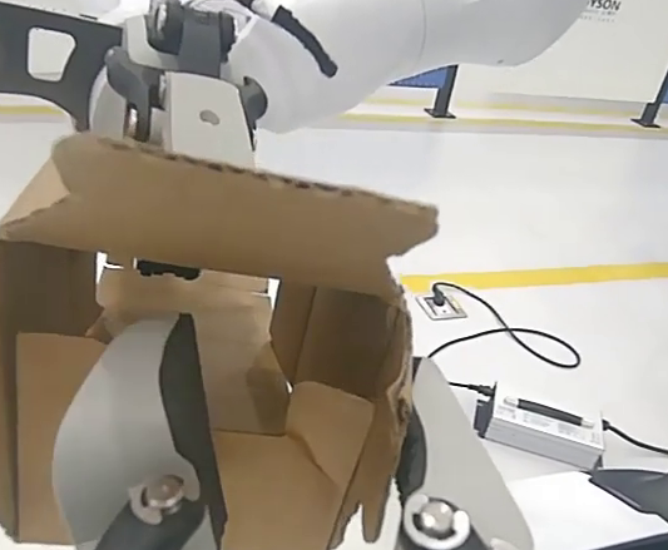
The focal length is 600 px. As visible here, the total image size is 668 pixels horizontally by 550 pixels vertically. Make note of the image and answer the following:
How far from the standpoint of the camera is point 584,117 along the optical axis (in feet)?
12.352

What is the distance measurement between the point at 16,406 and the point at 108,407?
0.125 ft

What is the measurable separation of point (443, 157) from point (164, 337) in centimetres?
295.3

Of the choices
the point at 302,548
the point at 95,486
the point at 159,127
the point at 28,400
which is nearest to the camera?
the point at 95,486

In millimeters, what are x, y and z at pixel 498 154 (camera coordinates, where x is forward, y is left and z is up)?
(3062, -793, 574)

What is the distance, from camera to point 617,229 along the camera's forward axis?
2441 millimetres

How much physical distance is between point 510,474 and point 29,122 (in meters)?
2.427

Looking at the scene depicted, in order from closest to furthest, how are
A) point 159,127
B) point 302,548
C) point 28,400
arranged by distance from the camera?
point 28,400 → point 302,548 → point 159,127

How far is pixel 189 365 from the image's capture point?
11.2 cm

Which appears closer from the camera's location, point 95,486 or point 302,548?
point 95,486

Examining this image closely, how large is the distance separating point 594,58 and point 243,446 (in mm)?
3960

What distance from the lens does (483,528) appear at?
0.277 ft

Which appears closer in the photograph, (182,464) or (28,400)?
(182,464)

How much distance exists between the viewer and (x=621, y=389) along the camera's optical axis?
1.573 meters

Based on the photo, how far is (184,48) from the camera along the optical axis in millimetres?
181

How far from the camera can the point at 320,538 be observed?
14.9cm

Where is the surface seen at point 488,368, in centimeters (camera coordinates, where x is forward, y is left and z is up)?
(156.8, -40.3, -24.5)

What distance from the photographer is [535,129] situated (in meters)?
3.462

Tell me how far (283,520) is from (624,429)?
150.5 centimetres

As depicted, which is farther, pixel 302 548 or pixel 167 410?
pixel 302 548

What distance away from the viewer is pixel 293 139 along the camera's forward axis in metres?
2.910

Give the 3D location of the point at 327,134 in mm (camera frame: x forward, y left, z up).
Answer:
(3024, 33, 665)

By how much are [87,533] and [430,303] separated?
175.5 centimetres
